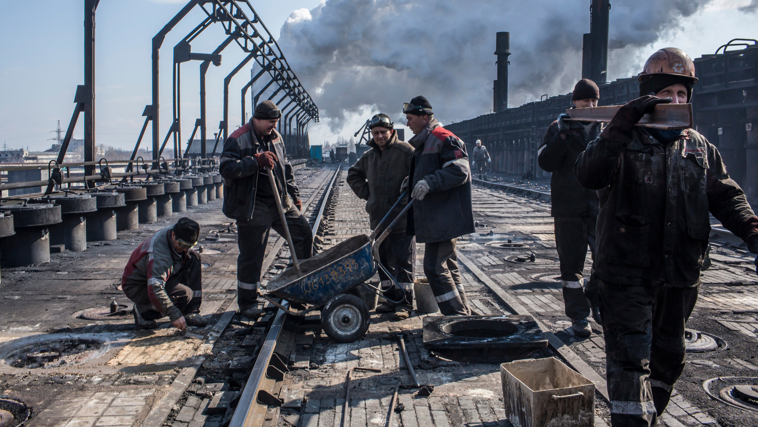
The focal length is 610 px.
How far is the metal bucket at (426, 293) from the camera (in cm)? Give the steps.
Endpoints: (423, 278), (428, 312)
True size ≈ 32.9 cm
Size in the image = √((428 − 423)² + (312 − 278)²) = 34 px
Depth = focal length × true size / size in the image = 610 × 32.9 / 34 = 590.3 cm
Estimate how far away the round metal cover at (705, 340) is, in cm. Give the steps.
Endpoints: (685, 343), (727, 344)
True size ≈ 31.7 cm
Size in the image = √((727 − 685)² + (344 − 343)²) = 42 px
Depth = focal length × true size / size in the image = 610 × 31.7 / 42 = 460.4 cm
